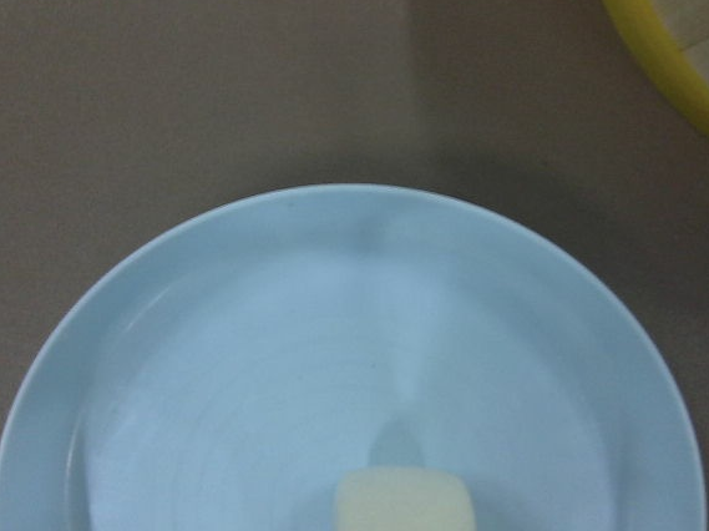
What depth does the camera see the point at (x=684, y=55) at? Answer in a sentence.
The depth of the point at (x=684, y=55) is 6.3 inches.

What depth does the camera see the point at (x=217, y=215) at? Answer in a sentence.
The depth of the point at (x=217, y=215) is 6.1 inches.

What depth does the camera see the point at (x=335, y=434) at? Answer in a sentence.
The depth of the point at (x=335, y=434) is 6.9 inches.

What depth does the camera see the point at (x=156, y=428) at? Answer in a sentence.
The depth of the point at (x=156, y=428) is 6.8 inches.

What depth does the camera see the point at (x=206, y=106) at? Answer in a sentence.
The depth of the point at (x=206, y=106) is 6.7 inches.

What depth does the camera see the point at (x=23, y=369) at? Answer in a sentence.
The depth of the point at (x=23, y=369) is 7.1 inches.

